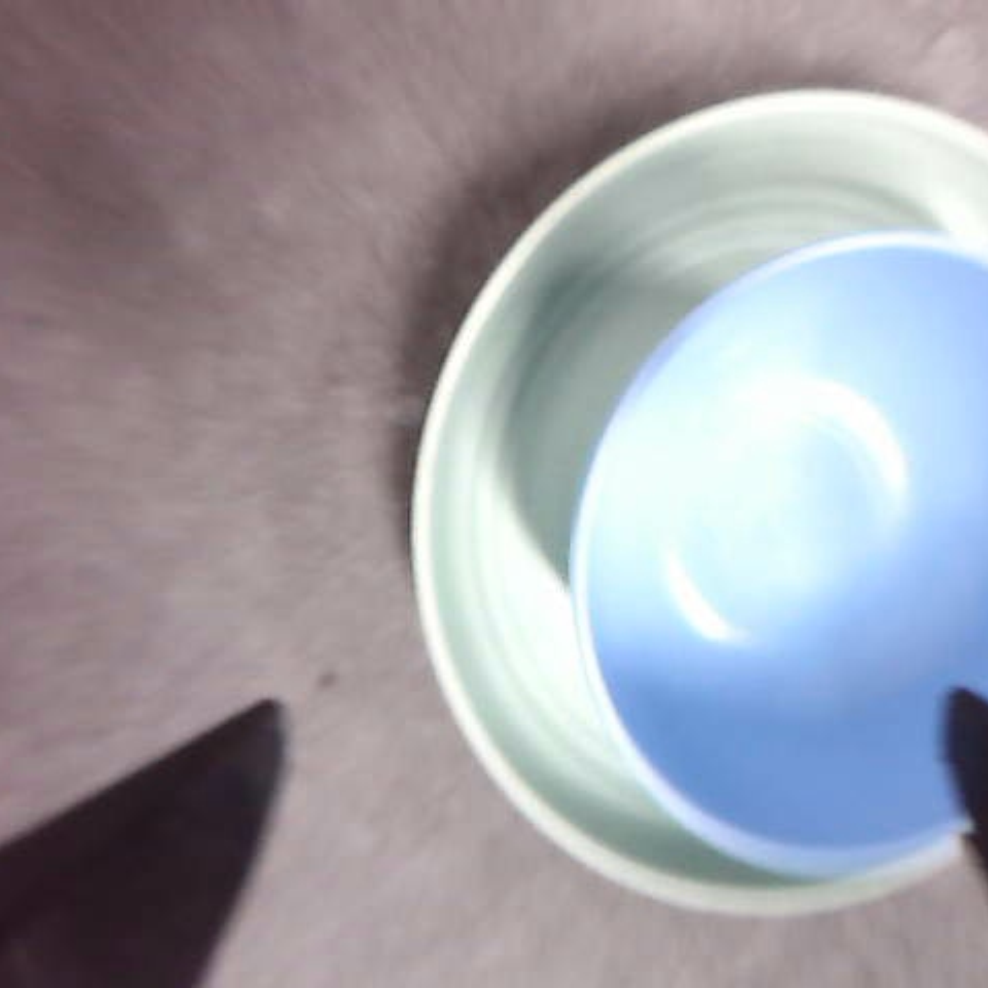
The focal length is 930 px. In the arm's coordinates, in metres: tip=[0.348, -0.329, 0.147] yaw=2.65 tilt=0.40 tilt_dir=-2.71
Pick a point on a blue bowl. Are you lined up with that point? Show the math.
Blue bowl: at (865, 495)
Spot straight below the gripper: (515, 597)
Gap right in the image: about 0.098 m
Gap up in the image: about 0.023 m
Image right, in the arm's axes = (cos(yaw), sin(yaw)) = (cos(2.65), sin(2.65)) = (-0.882, 0.472)
Image up, in the arm's axes = (-sin(yaw), cos(yaw)) = (-0.472, -0.882)
Move = gap right * image right + gap up * image up = 0.098 * (-0.882, 0.472) + 0.023 * (-0.472, -0.882) = (-0.097, 0.026) m
Target = tip + move = (0.348, -0.329) + (-0.097, 0.026) = (0.251, -0.303) m
Length of the move = sqrt((-0.097)^2 + 0.026^2) = 0.100 m
Lined up (within 0.02 m)? 0.100 >= 0.02, so no
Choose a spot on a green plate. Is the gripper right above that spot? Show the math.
Green plate: at (748, 180)
Spot straight below the gripper: (515, 597)
Gap right in the image: about 0.057 m
Gap up in the image: about 0.101 m
Image right, in the arm's axes = (cos(yaw), sin(yaw)) = (cos(2.65), sin(2.65)) = (-0.882, 0.472)
Image up, in the arm's axes = (-sin(yaw), cos(yaw)) = (-0.472, -0.882)
Move = gap right * image right + gap up * image up = 0.057 * (-0.882, 0.472) + 0.101 * (-0.472, -0.882) = (-0.098, -0.062) m
Target = tip + move = (0.348, -0.329) + (-0.098, -0.062) = (0.250, -0.391) m
Length of the move = sqrt((-0.098)^2 + (-0.062)^2) = 0.116 m
Lined up (within 0.02 m)? 0.116 >= 0.02, so no
